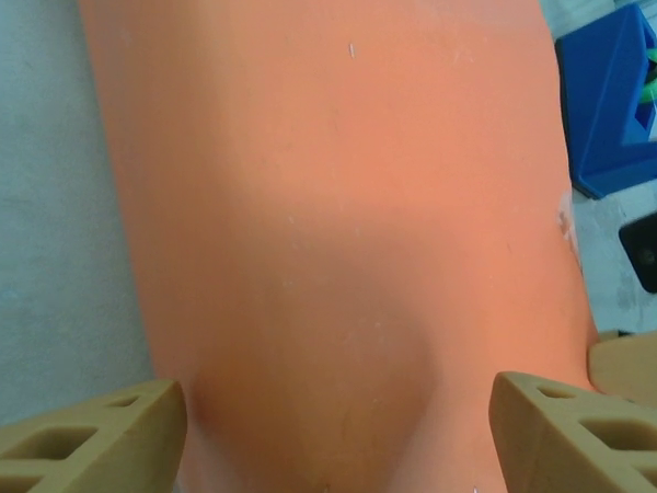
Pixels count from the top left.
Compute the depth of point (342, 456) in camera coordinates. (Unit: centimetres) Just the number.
8.6
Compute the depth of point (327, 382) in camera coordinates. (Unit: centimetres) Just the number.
8.6
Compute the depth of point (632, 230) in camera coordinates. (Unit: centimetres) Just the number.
23.5
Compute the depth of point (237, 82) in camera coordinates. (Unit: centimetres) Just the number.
8.5
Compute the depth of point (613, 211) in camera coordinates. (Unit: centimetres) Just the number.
43.6
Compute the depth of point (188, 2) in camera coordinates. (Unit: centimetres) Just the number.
8.5
